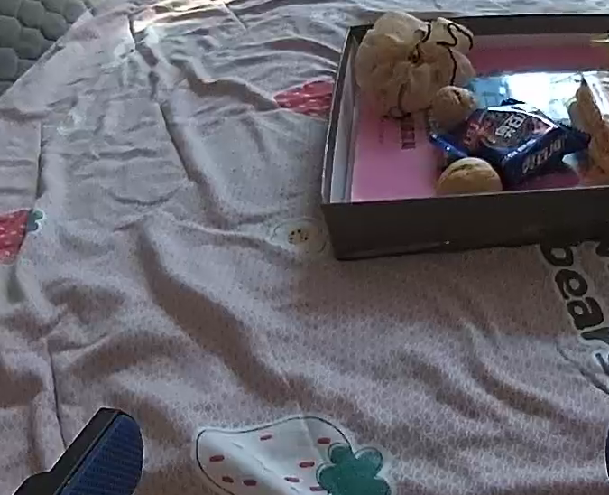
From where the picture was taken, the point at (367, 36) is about 39.7 centimetres away.
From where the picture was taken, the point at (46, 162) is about 42.5 centimetres away.
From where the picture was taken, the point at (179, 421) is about 23.0 centimetres away.
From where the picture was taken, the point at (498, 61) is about 41.0 centimetres away.
